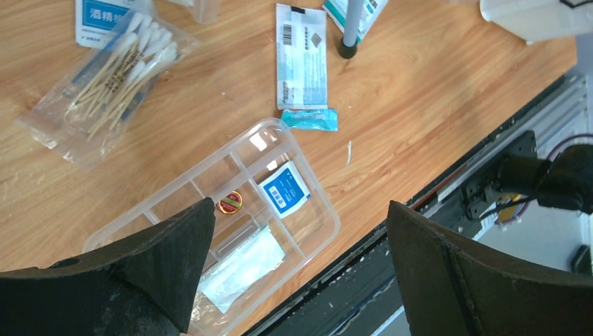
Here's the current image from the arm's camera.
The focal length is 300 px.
Prompt: The surface at (277, 169) and the surface at (136, 219): which one is nearer to the camera? Return JSON.
Response: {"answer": "surface at (136, 219)"}

Prompt: At what distance from the camera does the surface at (212, 274) appear? (Unit: centimetres) Return JSON.
Response: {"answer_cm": 28.2}

Prompt: I want to know how far the surface at (457, 185) is from the surface at (131, 196). (Unit: centimetres) Return JSON.
Response: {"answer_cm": 44.6}

Prompt: Of the surface at (457, 185) and the surface at (275, 306), which is a longer way from the camera? Return JSON.
Response: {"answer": "surface at (457, 185)"}

Prompt: Compute the depth of the surface at (60, 174) in camera coordinates. (Unit: centimetres) Return JSON.
Response: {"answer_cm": 23.7}

Prompt: Determine the distance from the surface at (277, 169) to the surface at (275, 306). (Unit: centimetres) Return JSON.
Response: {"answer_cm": 16.3}

Prompt: Estimate how far the surface at (60, 174) lies from the surface at (212, 274) in the physical scene. (Unit: centimetres) Return JSON.
Response: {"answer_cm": 15.0}

